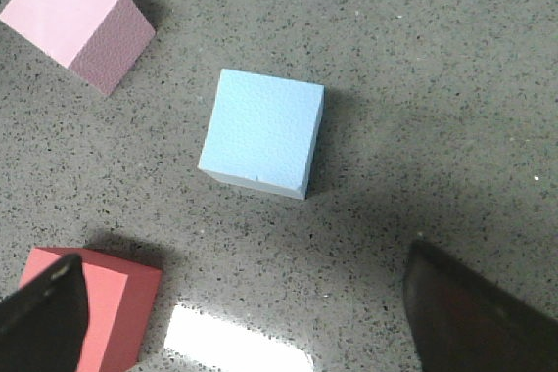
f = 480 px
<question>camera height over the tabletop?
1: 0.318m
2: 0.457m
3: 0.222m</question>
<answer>1: 0.318m</answer>
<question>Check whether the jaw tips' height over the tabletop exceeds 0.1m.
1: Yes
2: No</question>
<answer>1: Yes</answer>
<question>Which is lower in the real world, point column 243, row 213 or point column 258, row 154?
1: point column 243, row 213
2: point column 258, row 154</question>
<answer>1: point column 243, row 213</answer>
